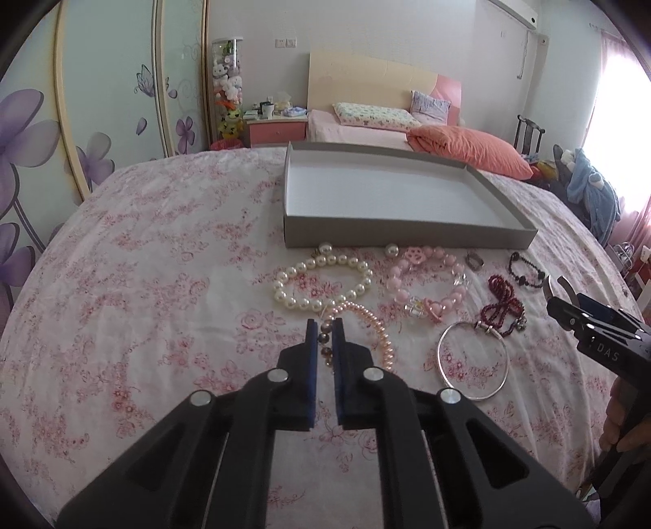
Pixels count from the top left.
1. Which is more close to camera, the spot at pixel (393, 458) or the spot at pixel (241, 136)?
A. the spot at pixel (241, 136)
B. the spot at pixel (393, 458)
B.
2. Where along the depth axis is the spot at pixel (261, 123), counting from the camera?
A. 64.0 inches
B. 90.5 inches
A.
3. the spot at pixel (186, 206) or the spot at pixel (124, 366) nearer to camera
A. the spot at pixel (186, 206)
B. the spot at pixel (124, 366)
B.
